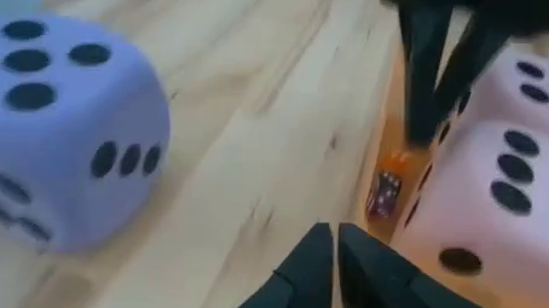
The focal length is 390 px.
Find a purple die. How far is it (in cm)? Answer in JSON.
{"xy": [42, 121], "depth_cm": 13.9}
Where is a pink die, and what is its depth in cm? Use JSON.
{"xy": [519, 232], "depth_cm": 14.3}
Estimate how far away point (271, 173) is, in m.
0.248
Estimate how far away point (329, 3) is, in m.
0.420
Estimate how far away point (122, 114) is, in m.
0.164
